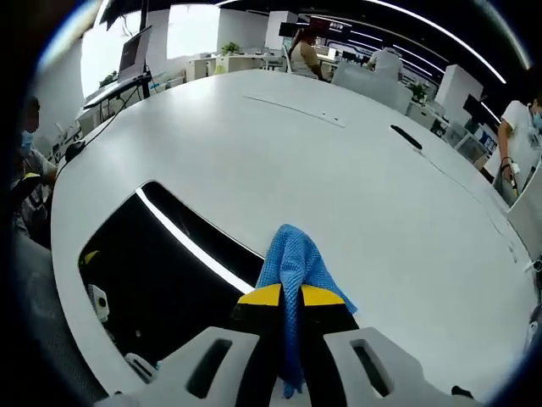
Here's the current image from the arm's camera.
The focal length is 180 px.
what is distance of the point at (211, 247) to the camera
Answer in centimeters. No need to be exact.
14 cm.
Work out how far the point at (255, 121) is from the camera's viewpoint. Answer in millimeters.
318 mm.
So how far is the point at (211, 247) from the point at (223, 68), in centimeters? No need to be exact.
421 cm.
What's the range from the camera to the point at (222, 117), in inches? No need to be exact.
13 in.
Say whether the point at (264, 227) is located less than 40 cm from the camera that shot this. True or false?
True.
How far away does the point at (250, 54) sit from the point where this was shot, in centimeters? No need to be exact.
319 cm.
